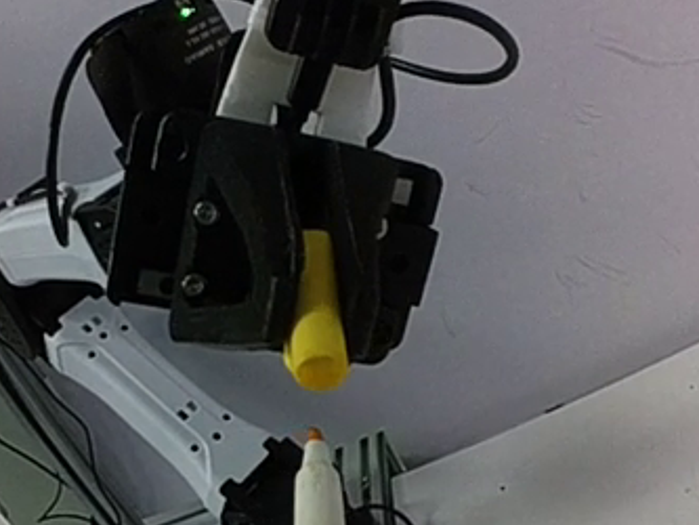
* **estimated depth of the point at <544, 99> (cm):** 61.8
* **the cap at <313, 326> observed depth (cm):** 14.5
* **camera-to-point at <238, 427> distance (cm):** 52.1
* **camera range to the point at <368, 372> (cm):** 70.5
